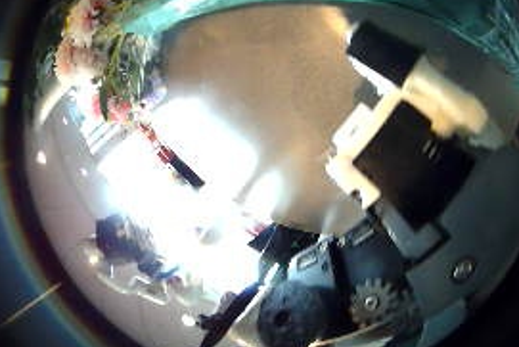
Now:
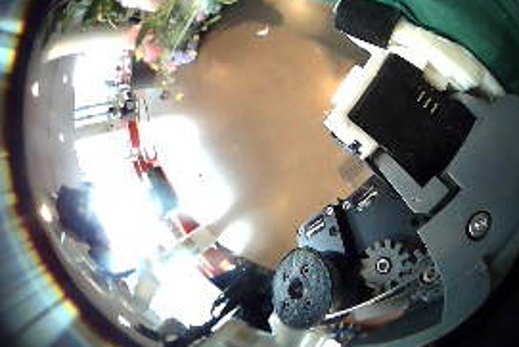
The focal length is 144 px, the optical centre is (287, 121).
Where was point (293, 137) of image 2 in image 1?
[270, 103]
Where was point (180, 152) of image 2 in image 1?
[179, 139]
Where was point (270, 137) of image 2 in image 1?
[243, 108]
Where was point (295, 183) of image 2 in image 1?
[291, 158]
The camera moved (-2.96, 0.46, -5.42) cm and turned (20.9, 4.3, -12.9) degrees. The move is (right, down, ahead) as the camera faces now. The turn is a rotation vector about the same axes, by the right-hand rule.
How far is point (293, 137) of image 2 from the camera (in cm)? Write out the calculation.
Match in image 1: (270, 103)
Lens distortion: small
Corrected for the turn = (270, 103) rotated by (-20.9, -4.3, 12.9) degrees = (257, 151)
Disparity in x = 257 - 293 = -36 px
Pixels from centre = 257 - 287 = -30 px
Depth = (focal length * move right - pixels from centre * move ahead) / disparity = (144 * (-2.96) - (-30) * (-5.42)) / (-36) = (-426.24 - 162.6) / (-36) = -588.84 / (-36) = 16.4 cm
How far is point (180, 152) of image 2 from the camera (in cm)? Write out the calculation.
Match in image 1: (179, 139)
Lens distortion: too large to triangulate
Estimated depth ~ 31.2 cm
